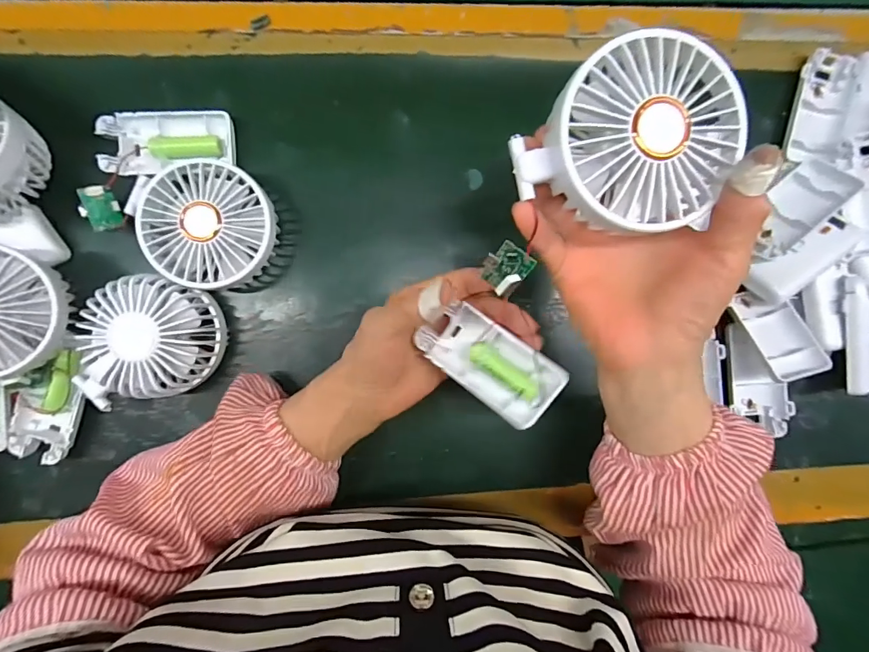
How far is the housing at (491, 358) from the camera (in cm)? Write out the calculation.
Endpoints: (421, 326), (540, 418)
Real span: about 9.5 cm
Apparent span = sqrt((540 - 421)^2 + (418 - 326)^2) = 150 px
Focal length: about 430 px
Depth = focal length * real span / apparent span = 430 * 9.5 / 150 = 27.2 cm
